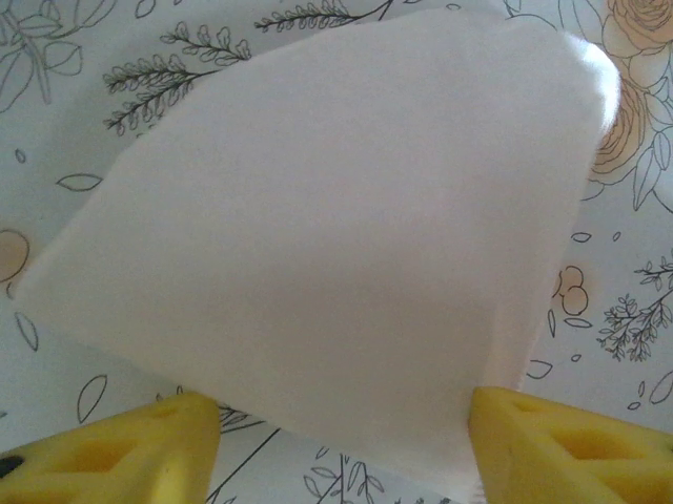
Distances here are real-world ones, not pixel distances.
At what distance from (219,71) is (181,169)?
29mm

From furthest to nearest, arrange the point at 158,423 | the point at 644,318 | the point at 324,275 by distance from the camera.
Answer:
the point at 644,318
the point at 324,275
the point at 158,423

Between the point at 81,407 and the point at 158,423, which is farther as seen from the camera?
the point at 81,407

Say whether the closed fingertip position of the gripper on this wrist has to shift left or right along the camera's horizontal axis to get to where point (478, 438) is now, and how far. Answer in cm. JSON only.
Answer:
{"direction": "right", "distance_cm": 2.9}

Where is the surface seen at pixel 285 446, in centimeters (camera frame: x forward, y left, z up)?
(10.0, 1.3, -4.8)

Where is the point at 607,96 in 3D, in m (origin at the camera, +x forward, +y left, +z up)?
(0.117, -0.077, 0.045)

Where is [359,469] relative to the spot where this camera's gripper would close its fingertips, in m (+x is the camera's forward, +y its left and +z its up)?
(0.009, -0.004, -0.019)

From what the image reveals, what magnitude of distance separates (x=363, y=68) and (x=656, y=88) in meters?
0.090

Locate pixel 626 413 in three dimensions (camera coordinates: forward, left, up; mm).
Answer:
(112, -79, -45)

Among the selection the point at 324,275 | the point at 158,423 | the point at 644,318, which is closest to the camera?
the point at 158,423

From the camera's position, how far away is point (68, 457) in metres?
0.066

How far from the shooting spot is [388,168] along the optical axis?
9.9 cm

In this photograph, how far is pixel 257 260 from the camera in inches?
3.67

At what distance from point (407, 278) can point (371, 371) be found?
0.023 m

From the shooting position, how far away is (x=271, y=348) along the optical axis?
9.4 centimetres

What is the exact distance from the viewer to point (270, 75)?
105mm

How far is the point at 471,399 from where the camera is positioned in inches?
3.68

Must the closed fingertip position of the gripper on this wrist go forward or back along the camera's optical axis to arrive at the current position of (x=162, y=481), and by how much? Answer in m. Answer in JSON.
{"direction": "back", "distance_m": 0.028}

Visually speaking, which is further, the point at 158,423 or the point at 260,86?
the point at 260,86

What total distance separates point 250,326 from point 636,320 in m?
0.106

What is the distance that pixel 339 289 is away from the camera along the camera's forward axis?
9.5cm

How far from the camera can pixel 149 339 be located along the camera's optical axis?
93 mm

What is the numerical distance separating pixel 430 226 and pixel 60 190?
3.53 inches

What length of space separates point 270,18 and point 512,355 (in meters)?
0.108

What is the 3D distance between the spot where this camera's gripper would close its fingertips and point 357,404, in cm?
0.5

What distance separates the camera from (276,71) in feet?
0.346
